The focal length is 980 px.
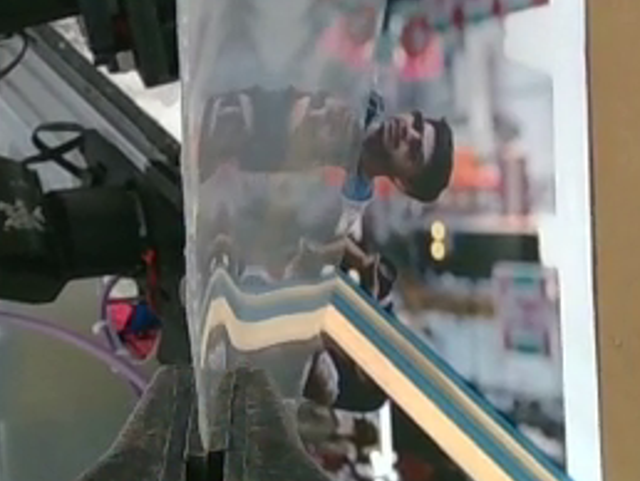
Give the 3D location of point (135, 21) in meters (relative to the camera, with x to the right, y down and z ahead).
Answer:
(-0.072, -0.085, 0.374)

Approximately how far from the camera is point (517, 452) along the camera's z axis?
40.9 cm

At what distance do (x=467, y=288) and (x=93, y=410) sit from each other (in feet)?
1.44

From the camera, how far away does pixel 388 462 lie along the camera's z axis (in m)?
0.48

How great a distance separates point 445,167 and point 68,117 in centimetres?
42.1

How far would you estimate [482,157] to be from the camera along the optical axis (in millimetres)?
415

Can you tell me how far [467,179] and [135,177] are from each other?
30.9 centimetres

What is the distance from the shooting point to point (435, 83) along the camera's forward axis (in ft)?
1.42

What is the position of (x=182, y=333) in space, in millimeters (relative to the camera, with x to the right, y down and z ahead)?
(-92, 62, 646)

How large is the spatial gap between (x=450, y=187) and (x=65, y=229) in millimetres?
290

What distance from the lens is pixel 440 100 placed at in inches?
16.99

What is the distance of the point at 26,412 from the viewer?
89.9 cm

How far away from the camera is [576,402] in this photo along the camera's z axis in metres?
0.39

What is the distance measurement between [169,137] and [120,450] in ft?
1.79

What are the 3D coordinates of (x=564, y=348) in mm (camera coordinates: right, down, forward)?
(96, 43, 391)

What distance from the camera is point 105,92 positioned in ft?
2.31

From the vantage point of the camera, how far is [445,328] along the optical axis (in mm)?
443

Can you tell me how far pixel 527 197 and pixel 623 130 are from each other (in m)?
0.05
